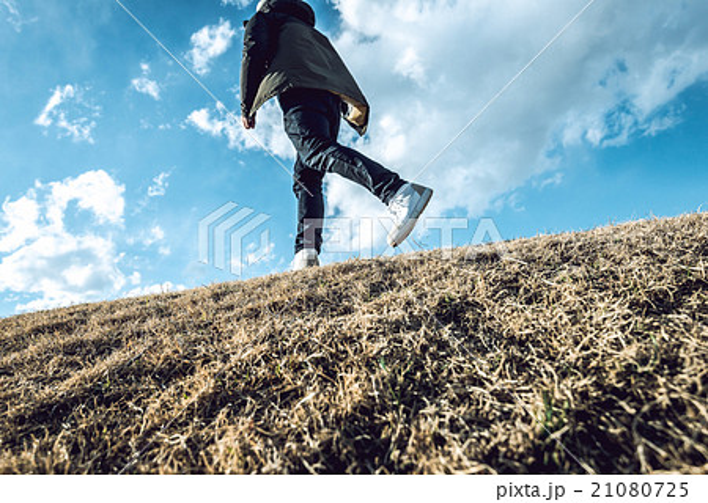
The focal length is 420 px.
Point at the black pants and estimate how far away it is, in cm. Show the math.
Position in the image: (324, 159)
Edges: (309, 90), (320, 250)
Size in the image = √((320 - 309)² + (250 - 90)²) = 160 px
Real size ≈ 76.0 cm
Depth = focal length · real size / size in the image = 420 · 76.0 / 160 = 199.5 cm
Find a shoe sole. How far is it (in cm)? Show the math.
Position in the image: (413, 219)
Edges: (392, 247), (431, 189)
Size in the image = √((431 - 392)² + (247 - 189)²) = 70 px
Real size ≈ 28.9 cm
Depth = focal length · real size / size in the image = 420 · 28.9 / 70 = 173.4 cm
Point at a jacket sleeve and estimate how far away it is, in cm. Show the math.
Position in the image: (255, 58)
Edges: (246, 115), (261, 13)
Size in the image = √((261 - 246)² + (115 - 13)²) = 103 px
Real size ≈ 51.6 cm
Depth = focal length · real size / size in the image = 420 · 51.6 / 103 = 210.4 cm
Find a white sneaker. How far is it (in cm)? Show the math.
Position in the image: (406, 211)
Edges: (390, 245), (419, 186)
Size in the image = √((419 - 390)² + (245 - 186)²) = 66 px
Real size ≈ 26.7 cm
Depth = focal length · real size / size in the image = 420 · 26.7 / 66 = 169.9 cm
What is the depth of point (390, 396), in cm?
100.1
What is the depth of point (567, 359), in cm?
101.8
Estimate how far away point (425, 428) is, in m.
0.91
